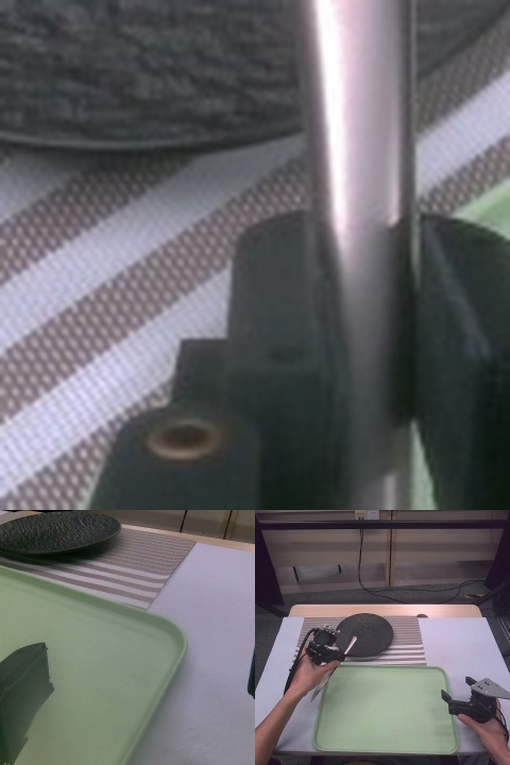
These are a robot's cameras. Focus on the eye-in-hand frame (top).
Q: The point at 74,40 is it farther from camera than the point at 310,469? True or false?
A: true
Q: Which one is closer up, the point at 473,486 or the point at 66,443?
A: point at 473,486
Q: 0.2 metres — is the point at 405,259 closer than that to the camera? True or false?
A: true
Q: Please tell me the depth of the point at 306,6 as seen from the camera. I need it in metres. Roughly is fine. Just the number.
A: 0.10
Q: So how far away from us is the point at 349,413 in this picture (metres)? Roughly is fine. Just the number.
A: 0.10
